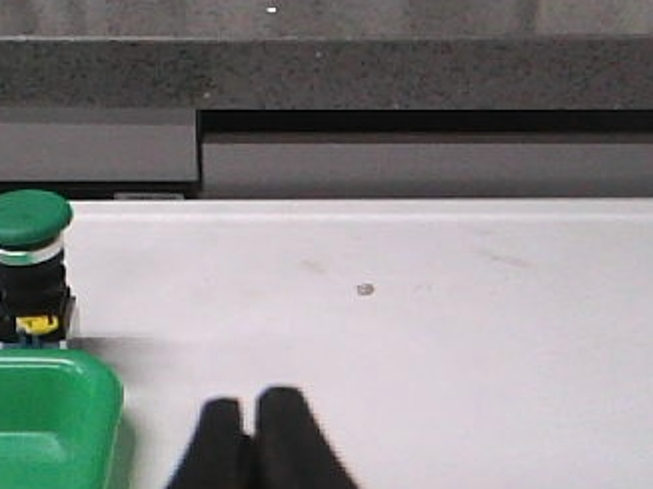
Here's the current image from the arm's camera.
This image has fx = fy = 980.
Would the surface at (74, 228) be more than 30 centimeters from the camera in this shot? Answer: yes
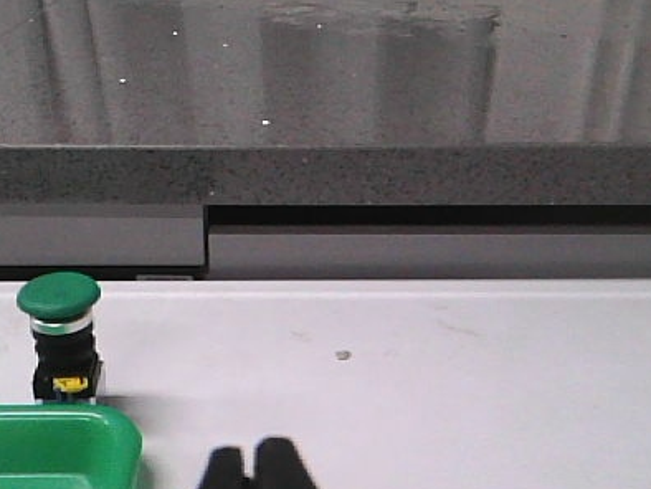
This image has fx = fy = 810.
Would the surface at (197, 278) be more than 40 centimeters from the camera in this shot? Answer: yes
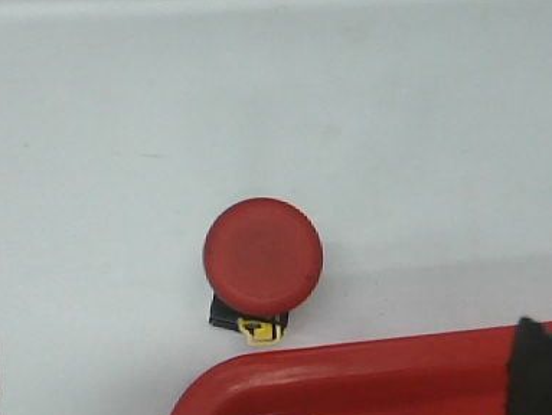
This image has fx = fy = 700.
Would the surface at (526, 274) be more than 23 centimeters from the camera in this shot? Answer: yes
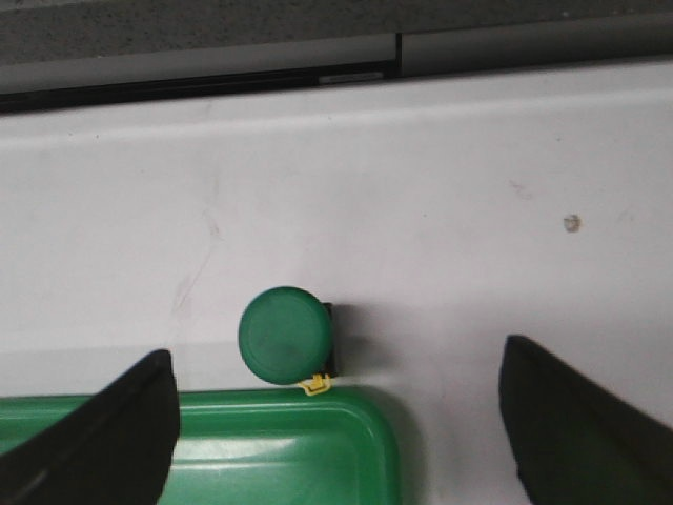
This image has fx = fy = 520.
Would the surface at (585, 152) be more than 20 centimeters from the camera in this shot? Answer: yes
